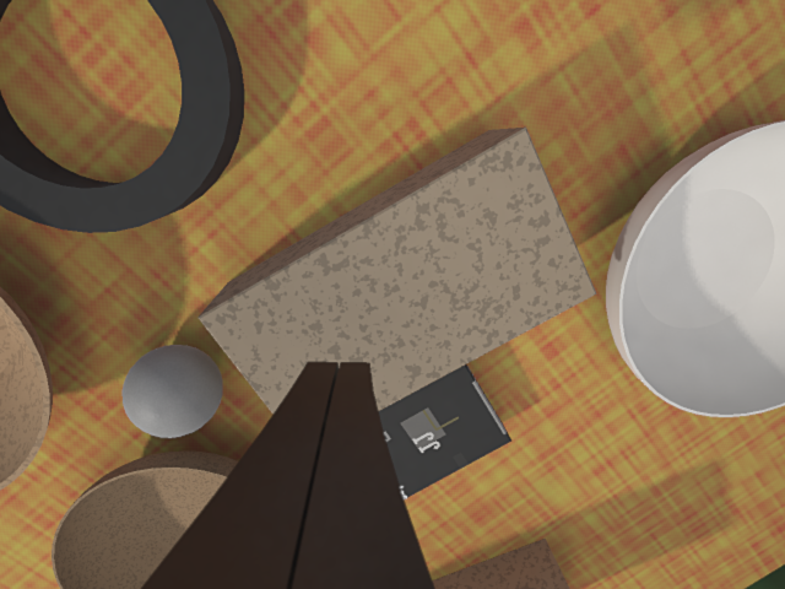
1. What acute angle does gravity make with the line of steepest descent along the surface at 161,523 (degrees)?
approximately 90 deg
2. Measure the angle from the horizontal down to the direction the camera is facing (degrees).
approximately 71 deg
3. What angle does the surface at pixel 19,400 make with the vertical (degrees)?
approximately 48 deg
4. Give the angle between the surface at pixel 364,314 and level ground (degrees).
approximately 0 deg
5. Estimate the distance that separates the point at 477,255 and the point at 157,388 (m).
approximately 0.135 metres
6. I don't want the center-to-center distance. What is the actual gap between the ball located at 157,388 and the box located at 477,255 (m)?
approximately 0.021 metres
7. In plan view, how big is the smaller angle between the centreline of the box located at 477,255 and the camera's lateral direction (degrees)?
approximately 29 deg
